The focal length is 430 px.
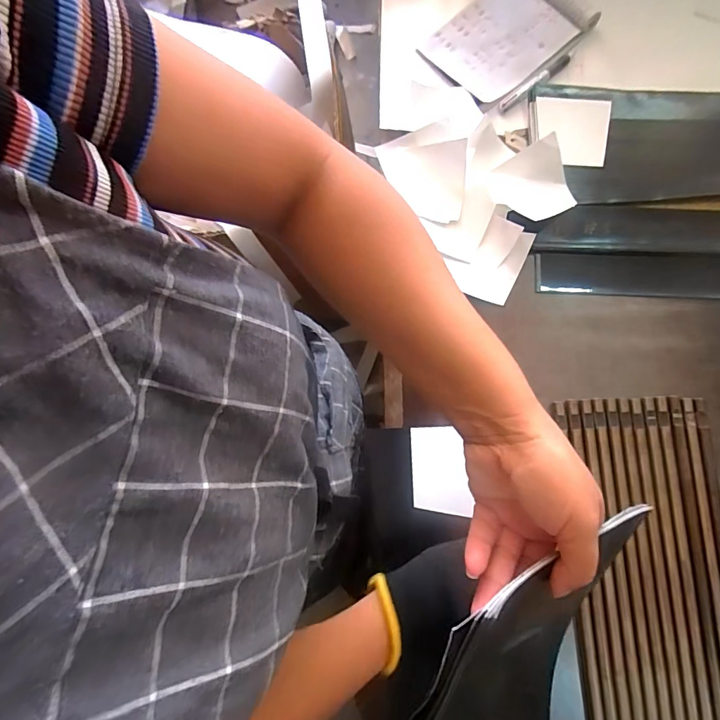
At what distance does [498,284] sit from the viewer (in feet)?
1.617

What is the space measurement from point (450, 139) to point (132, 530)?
0.505 m

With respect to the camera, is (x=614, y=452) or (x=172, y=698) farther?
(x=614, y=452)

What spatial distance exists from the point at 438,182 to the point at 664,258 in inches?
11.37

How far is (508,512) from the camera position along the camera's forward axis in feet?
0.902

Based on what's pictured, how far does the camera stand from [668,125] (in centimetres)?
49.6

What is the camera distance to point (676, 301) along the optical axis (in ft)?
1.491

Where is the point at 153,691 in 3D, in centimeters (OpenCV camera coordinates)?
(-7.5, 12.3, 18.2)

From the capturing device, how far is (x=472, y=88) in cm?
54.6

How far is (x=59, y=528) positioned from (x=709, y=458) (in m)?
0.540

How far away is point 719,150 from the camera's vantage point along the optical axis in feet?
1.550

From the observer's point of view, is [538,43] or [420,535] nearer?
[420,535]

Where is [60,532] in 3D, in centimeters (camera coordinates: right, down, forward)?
(-9.5, 5.5, 15.9)

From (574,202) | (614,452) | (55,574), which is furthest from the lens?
(574,202)

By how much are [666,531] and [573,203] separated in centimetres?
37.6

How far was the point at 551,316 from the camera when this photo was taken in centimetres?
47.1

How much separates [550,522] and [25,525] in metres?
0.226

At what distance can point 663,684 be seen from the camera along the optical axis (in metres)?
0.391

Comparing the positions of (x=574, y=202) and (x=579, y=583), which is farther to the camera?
(x=574, y=202)

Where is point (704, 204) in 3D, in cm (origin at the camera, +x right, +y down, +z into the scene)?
(41.9, -18.9, 46.3)

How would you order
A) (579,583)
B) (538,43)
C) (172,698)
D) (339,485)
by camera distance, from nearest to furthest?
(172,698), (579,583), (339,485), (538,43)

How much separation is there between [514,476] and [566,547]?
0.046m

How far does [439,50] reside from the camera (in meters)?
0.578
